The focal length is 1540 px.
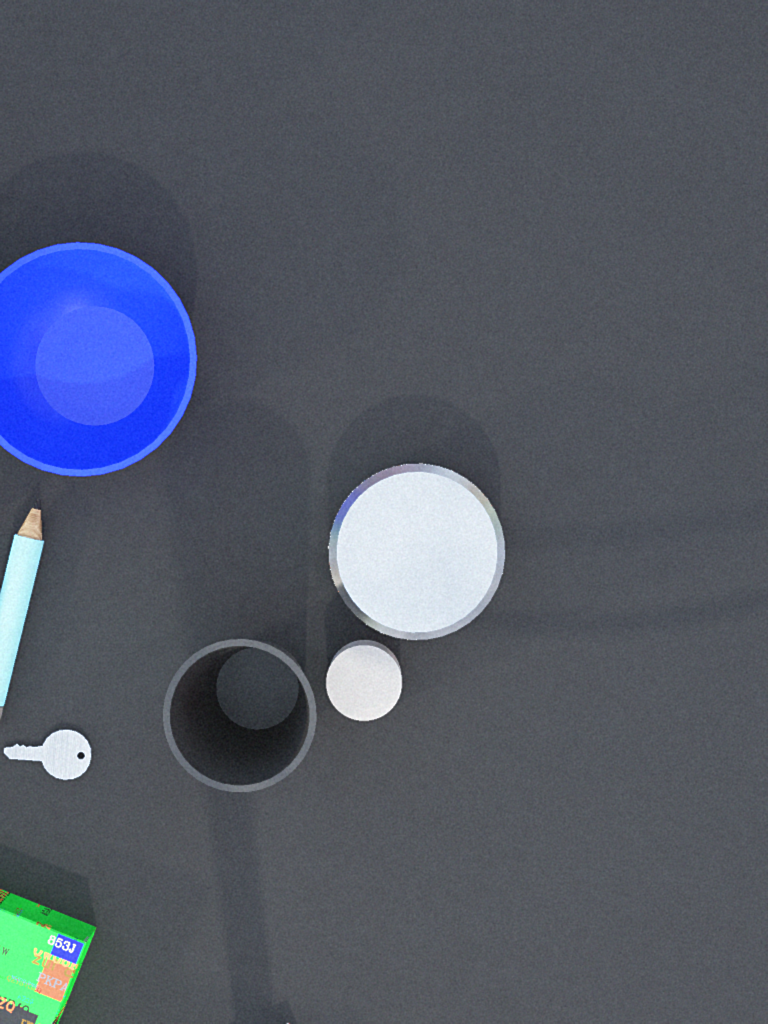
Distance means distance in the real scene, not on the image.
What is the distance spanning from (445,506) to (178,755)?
0.174 meters

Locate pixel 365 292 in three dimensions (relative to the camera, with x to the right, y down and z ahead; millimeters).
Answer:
(-9, -110, 773)

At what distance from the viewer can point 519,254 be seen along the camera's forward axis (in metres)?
0.773

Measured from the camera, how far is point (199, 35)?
2.532ft

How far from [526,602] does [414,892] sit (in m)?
0.157

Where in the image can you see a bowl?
[90, 359]

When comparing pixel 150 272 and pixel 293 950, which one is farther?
pixel 293 950

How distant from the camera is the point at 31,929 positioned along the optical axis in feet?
2.459

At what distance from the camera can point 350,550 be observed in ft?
2.428

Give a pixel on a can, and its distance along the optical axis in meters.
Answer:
(416, 551), 0.740 meters

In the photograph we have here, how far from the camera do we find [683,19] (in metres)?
0.771

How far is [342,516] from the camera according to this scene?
2.431 feet

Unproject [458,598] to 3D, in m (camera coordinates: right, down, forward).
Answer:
(0.036, 0.041, 0.740)

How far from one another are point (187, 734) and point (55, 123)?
31.3cm

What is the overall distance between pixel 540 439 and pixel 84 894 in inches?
12.75

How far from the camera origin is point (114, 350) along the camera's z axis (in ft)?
2.525

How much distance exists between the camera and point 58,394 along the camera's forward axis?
0.770m
